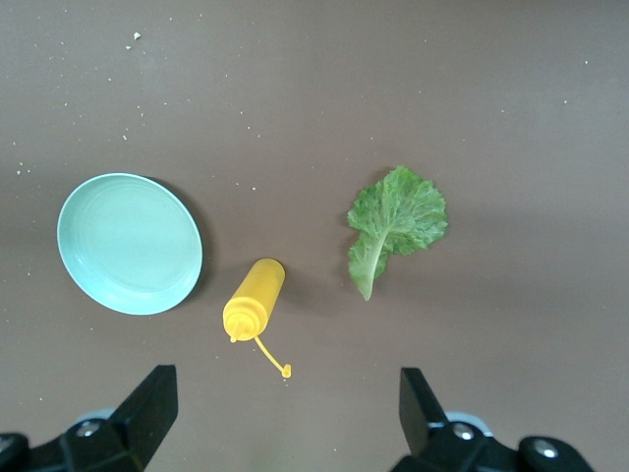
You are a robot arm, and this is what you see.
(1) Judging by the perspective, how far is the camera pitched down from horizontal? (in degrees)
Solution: 74°.
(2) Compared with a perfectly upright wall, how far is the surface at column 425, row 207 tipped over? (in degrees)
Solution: 80°.
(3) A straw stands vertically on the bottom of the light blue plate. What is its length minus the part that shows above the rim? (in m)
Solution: 0.021 metres.
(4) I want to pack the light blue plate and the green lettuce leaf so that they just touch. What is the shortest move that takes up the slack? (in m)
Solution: 0.195 metres.
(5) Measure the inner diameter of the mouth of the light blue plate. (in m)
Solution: 0.187 metres.
